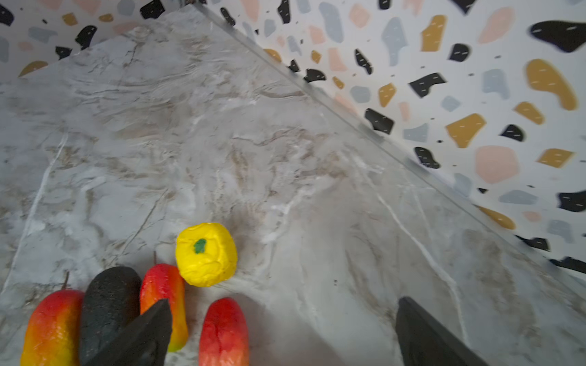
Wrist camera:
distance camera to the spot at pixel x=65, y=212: 283 millimetres
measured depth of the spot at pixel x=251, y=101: 405 millimetres
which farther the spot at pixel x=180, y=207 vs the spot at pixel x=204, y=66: the spot at pixel x=204, y=66
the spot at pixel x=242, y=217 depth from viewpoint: 313 millimetres
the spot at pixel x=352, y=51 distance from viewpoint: 375 millimetres
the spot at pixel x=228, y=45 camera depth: 461 millimetres
